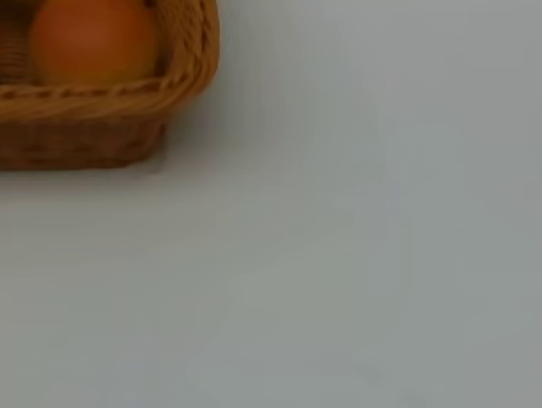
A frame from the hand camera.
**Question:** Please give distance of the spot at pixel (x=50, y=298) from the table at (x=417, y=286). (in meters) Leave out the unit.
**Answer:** 0.170

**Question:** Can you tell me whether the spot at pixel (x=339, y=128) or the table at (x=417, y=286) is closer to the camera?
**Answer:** table at (x=417, y=286)

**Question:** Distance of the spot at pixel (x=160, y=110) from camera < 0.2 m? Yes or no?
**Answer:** no

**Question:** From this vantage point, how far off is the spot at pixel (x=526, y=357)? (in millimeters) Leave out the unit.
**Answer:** 469

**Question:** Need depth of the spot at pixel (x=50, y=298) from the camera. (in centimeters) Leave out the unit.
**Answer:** 48.4

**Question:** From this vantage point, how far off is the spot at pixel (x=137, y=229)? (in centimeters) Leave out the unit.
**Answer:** 51.8

